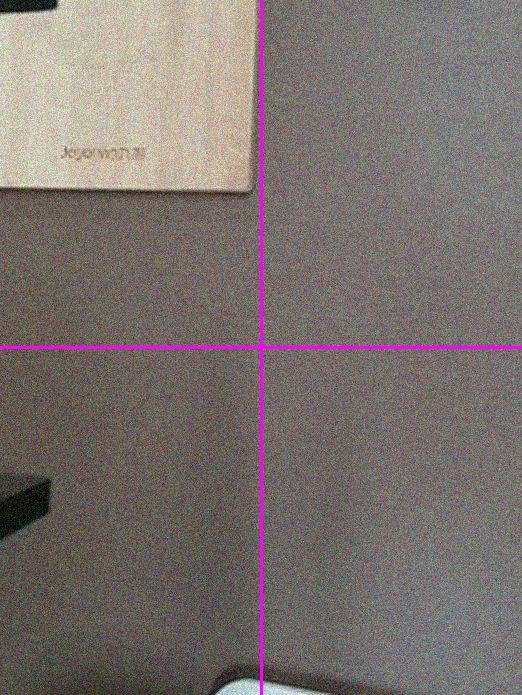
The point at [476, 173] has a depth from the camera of twenty-three inches.
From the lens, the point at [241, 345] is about twenty-four inches away.
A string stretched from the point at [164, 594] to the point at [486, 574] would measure ten inches.
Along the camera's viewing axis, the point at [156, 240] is twenty-five inches out.
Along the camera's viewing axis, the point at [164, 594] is twenty-five inches out.
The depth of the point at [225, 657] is twenty-five inches.
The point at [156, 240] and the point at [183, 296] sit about two inches from each other.
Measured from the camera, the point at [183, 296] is twenty-five inches away.
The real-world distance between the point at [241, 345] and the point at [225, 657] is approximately ten inches.
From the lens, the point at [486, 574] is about twenty-three inches away.
